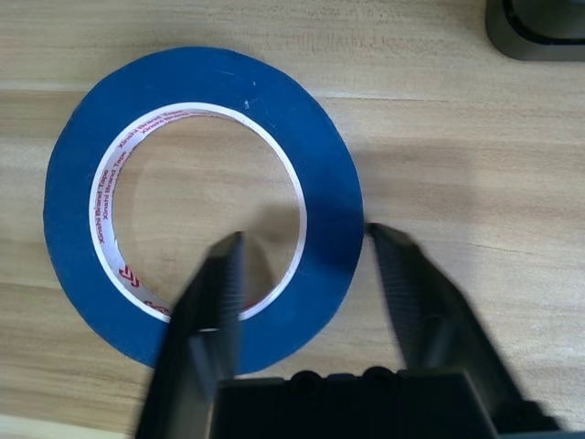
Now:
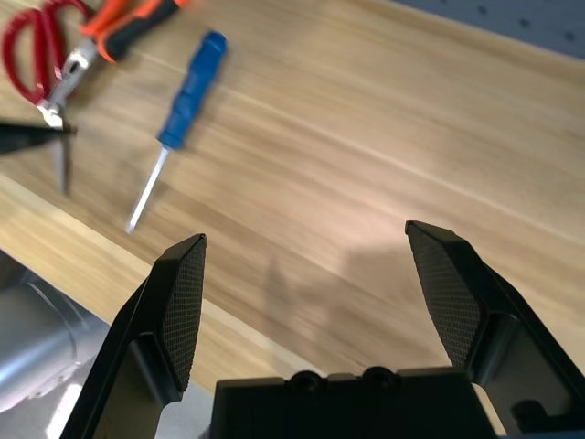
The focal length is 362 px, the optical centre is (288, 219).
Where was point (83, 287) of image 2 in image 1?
out of view
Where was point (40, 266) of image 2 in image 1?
out of view
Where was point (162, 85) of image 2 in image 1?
out of view
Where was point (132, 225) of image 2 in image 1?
out of view
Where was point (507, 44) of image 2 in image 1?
out of view
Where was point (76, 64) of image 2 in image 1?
out of view
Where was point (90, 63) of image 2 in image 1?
out of view
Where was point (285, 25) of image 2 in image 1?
out of view
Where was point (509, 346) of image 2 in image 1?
on the gripper
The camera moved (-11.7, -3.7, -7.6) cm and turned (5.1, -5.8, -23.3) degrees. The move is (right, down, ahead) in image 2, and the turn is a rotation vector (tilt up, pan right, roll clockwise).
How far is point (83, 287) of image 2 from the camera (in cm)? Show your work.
In image 1: out of view, so can't triangulate
Estimated depth ~ 27.1 cm
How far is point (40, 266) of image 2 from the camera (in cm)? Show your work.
In image 1: out of view, so can't triangulate
Estimated depth ~ 28.3 cm
